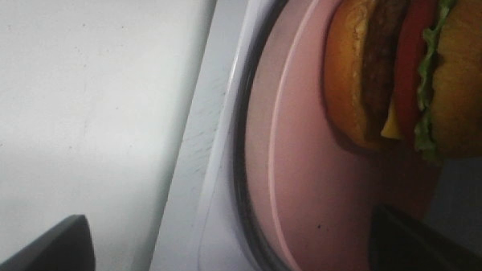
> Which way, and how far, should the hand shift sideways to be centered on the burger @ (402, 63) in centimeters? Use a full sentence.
The left/right displacement of the burger @ (402, 63) relative to the tool tip is 9.1 centimeters to the right.
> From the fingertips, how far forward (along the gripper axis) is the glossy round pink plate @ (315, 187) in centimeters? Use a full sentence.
Counting only the direction the gripper points, the glossy round pink plate @ (315, 187) is ahead of the jaw tips by 12.7 centimeters.
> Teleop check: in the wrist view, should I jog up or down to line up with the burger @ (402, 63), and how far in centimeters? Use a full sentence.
To bring the jaws onto the burger @ (402, 63) vertically in the wrist view, the gripper should travel 3.2 centimeters up.
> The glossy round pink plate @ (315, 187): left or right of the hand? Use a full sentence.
The side of the gripper that the glossy round pink plate @ (315, 187) is on is the right.
